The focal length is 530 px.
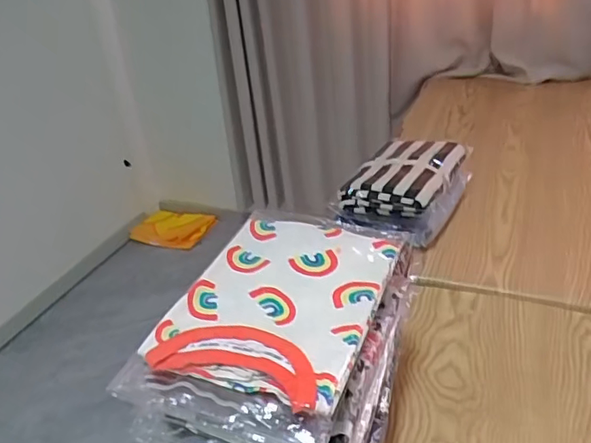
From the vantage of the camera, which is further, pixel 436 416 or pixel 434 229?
pixel 434 229

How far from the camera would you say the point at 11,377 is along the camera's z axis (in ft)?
6.23

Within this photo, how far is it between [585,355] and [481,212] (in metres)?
0.41

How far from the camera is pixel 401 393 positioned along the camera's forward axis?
2.342 feet

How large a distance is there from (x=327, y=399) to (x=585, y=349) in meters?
0.50

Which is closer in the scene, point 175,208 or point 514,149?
point 514,149

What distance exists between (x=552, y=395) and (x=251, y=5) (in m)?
1.66

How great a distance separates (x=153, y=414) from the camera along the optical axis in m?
0.51

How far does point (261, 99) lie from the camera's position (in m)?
2.13

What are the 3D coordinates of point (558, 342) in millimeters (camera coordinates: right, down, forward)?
(377, 173, 763)

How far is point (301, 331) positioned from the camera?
0.50 m

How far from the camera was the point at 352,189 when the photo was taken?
987 mm

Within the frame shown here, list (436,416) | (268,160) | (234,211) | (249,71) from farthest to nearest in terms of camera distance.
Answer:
(234,211)
(268,160)
(249,71)
(436,416)

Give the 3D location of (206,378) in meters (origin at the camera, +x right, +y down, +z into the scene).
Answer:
(-0.080, 0.142, 0.478)

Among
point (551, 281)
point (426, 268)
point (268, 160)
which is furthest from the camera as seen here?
point (268, 160)

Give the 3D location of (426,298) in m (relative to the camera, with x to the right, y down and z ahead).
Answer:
(0.219, 0.129, 0.887)

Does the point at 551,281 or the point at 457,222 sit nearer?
the point at 457,222

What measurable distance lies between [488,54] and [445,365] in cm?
146.8

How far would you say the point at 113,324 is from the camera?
6.863 feet

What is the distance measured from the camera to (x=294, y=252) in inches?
23.43

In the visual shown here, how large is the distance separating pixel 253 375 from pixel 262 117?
1818mm

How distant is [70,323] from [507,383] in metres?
1.84

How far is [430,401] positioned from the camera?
2.260 ft
